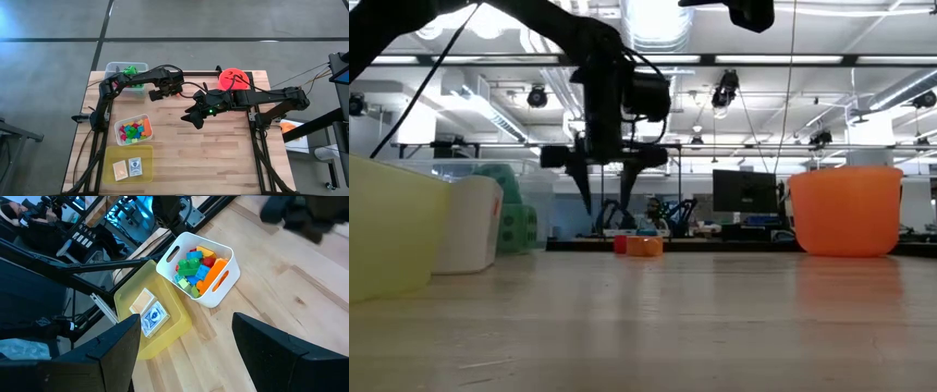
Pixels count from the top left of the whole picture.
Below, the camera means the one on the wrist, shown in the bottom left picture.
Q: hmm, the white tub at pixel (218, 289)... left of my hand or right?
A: right
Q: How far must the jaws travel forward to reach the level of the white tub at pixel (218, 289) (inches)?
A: about 10.9 inches
